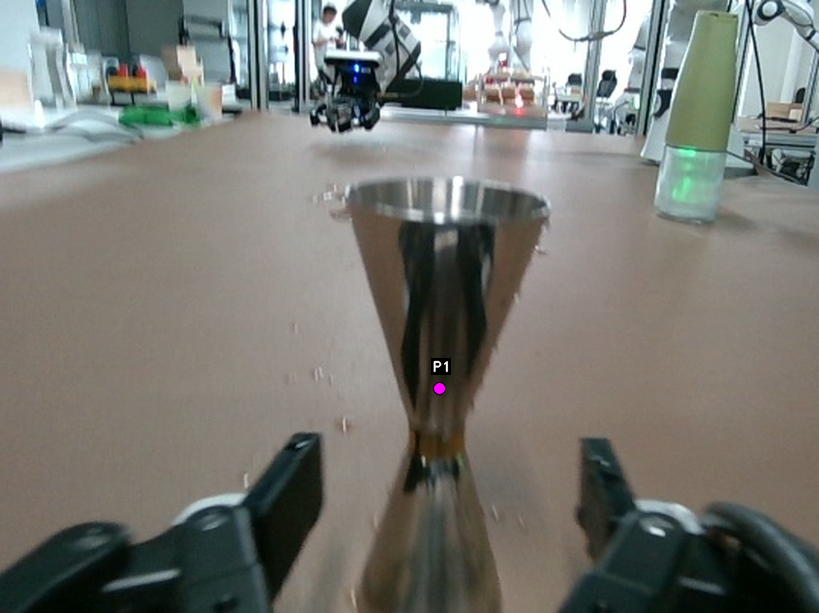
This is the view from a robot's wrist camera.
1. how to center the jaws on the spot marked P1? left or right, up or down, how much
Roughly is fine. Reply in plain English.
For the TCP to aim directly at the spot marked P1, the required in-plane correction is 0 centimeters to the left and 4 centimeters up.
